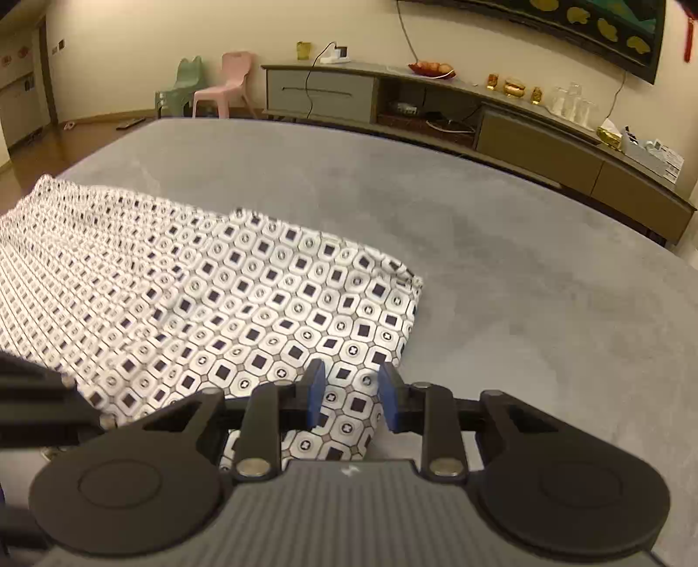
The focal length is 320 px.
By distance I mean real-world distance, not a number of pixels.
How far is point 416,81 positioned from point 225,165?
134.9 cm

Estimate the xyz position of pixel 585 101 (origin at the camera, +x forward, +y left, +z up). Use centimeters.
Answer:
(106.6, -116.9, 99.0)

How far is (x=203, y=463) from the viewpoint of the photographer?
0.054 m

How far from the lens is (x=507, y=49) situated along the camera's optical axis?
1170mm

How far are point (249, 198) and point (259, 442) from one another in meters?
0.278

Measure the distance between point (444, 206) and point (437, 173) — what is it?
80 mm

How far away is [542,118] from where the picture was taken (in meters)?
1.115

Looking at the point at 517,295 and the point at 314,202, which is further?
the point at 314,202

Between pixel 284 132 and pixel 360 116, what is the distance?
4.057 ft

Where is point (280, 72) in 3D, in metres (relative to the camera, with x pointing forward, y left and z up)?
(1.427, 0.371, 1.240)

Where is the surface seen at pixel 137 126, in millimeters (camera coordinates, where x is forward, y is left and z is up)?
(2119, 1865, 1535)

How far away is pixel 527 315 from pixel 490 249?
0.252 feet

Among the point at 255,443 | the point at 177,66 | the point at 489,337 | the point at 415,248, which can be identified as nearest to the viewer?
the point at 255,443

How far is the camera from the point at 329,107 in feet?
4.856

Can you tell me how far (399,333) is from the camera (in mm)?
189

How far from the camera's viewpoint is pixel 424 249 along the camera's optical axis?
0.259m

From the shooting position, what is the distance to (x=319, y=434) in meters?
0.129

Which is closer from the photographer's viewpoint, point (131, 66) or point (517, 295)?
point (517, 295)

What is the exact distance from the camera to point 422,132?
4.648ft

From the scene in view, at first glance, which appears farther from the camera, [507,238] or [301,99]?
[301,99]

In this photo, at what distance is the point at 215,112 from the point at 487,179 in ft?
7.624

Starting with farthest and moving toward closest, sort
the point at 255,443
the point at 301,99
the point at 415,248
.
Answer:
the point at 301,99 > the point at 415,248 > the point at 255,443

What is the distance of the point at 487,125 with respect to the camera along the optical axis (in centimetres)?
122.3
